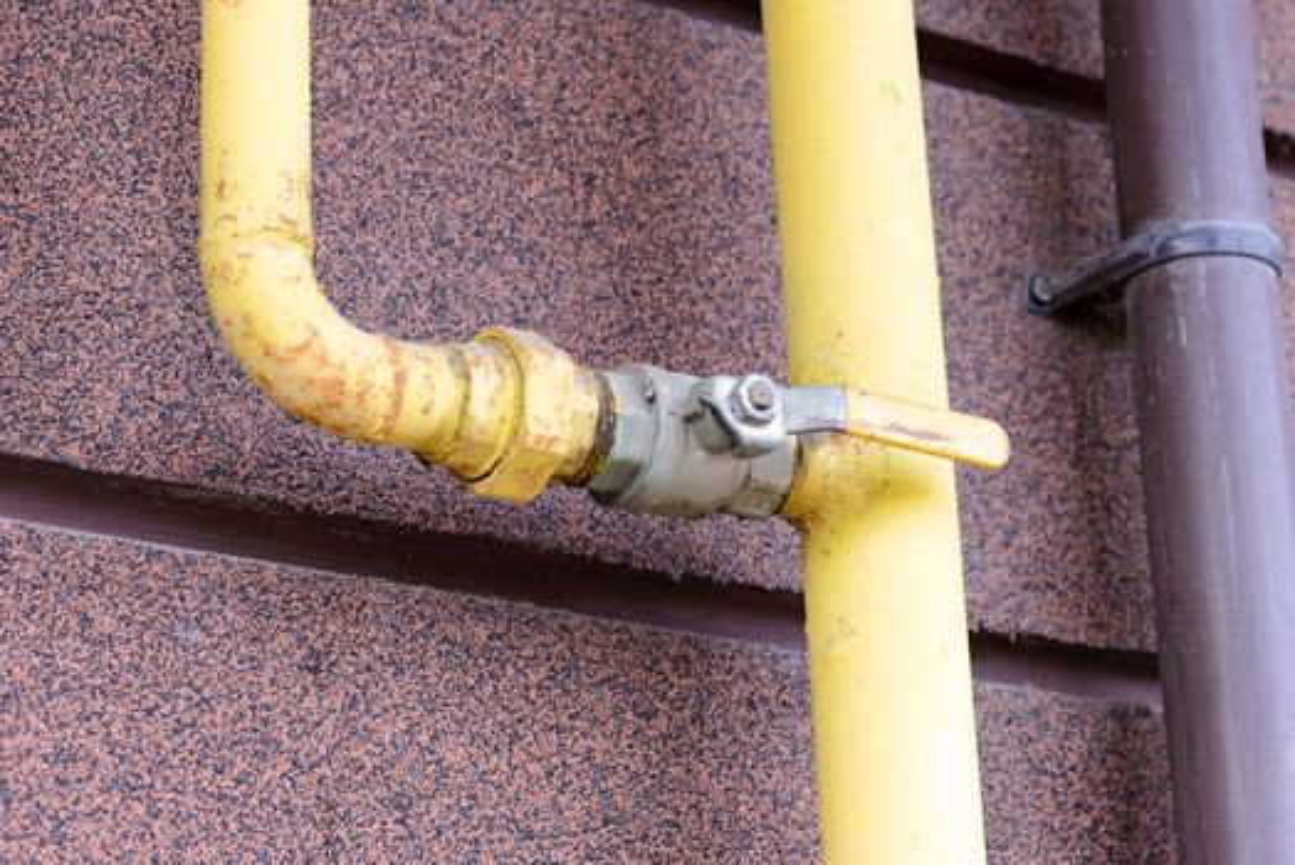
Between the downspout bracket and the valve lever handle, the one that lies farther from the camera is the downspout bracket.
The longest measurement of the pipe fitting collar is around 54 millimeters.
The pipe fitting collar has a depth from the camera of 981 millimeters.
